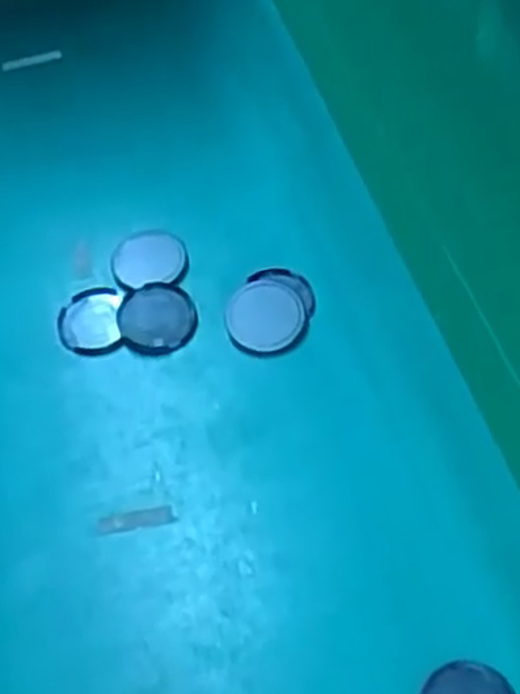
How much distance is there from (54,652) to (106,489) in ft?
0.30

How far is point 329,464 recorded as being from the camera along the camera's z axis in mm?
559

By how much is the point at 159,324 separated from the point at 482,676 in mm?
285

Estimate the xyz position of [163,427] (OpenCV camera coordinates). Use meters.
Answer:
(-0.059, 0.049, 0.568)

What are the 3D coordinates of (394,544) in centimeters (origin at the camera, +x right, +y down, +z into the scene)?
(7.7, 11.2, 53.5)

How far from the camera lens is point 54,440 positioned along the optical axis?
1.864 ft

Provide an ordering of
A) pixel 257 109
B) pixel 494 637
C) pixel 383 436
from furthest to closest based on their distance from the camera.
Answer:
pixel 257 109
pixel 383 436
pixel 494 637

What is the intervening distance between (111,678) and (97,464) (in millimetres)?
122

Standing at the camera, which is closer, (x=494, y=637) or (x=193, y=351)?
(x=494, y=637)

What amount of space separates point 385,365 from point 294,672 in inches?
7.86

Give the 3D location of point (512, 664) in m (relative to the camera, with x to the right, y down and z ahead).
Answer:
(0.133, 0.166, 0.494)

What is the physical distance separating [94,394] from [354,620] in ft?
0.69

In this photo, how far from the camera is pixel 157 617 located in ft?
1.66

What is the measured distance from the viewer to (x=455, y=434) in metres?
0.57

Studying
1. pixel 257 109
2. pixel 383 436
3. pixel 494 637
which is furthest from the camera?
pixel 257 109

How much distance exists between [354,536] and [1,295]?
0.32 m

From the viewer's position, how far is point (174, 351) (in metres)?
0.60

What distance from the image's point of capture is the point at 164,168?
74.9 cm

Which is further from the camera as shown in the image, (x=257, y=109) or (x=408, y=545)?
(x=257, y=109)

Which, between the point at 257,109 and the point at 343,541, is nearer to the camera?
the point at 343,541

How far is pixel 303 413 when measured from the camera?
57.3 cm

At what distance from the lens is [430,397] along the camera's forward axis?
587 millimetres

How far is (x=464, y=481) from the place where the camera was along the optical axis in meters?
0.56
